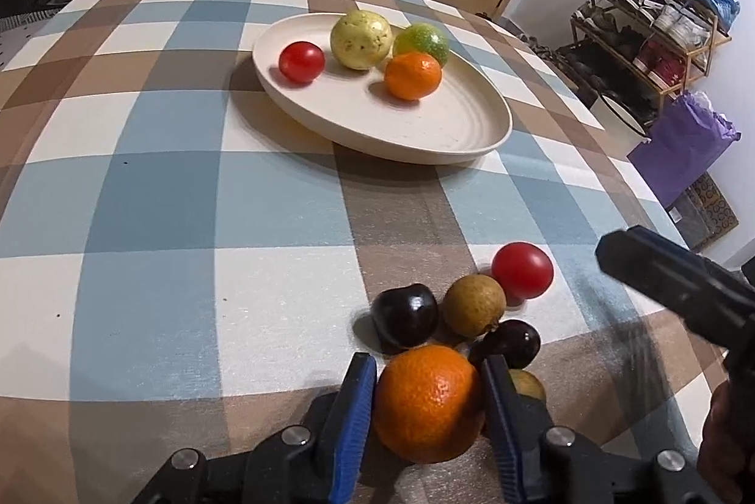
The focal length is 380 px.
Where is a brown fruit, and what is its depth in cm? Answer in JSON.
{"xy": [474, 306], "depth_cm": 18.0}
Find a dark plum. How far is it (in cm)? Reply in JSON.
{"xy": [407, 314], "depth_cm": 16.2}
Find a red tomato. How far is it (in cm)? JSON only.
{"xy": [522, 269], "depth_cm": 20.7}
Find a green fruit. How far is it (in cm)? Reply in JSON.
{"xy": [420, 42], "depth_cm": 29.4}
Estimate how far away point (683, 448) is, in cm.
21.9
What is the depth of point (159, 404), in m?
0.116
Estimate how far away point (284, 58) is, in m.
0.237
